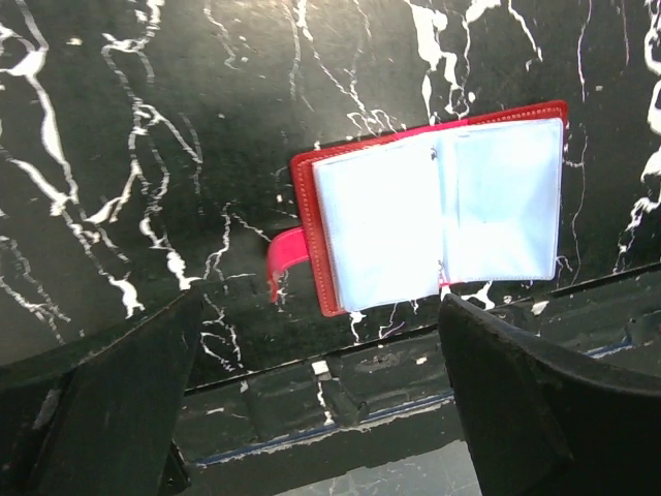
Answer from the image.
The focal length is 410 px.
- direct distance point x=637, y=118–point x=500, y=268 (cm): 12.2
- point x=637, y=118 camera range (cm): 24.4
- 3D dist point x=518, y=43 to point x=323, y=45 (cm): 10.6
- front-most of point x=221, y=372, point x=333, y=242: point x=333, y=242
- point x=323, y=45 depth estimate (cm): 20.0
